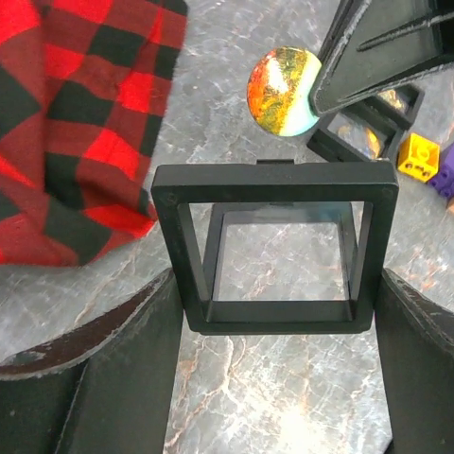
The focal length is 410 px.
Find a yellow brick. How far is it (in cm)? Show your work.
Position in the image: (418, 153)
Edge pixels: (399, 149), (438, 166)
Size in pixels = sqrt((438 - 399)^2 + (166 - 149)^2) = 43 px
True size ≈ 3.9 cm
Depth = focal length * true size / size in pixels = 410 * 3.9 / 43 = 37.2 cm
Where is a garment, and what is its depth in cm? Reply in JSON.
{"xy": [26, 82], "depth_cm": 23.4}
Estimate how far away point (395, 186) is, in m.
0.111
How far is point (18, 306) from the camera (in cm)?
23.6
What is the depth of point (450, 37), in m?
0.201
